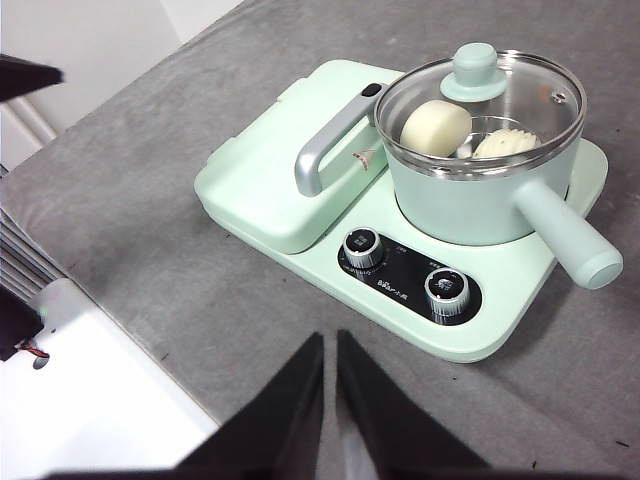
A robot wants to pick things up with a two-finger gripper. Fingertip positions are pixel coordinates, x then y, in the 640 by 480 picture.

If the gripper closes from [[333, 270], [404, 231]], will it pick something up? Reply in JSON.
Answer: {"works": false, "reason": "blocked"}

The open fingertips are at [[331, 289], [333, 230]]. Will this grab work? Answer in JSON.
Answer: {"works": false, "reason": "misses"}

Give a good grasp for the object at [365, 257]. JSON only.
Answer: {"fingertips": [[346, 223], [390, 282]]}

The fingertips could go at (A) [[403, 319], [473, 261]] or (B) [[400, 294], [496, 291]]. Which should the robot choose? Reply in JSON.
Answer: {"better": "B", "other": "blocked"}

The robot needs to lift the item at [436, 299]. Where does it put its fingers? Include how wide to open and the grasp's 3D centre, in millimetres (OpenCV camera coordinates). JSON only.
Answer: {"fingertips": [[412, 296], [483, 293]], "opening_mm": 54, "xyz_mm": [94, 45, 356]}

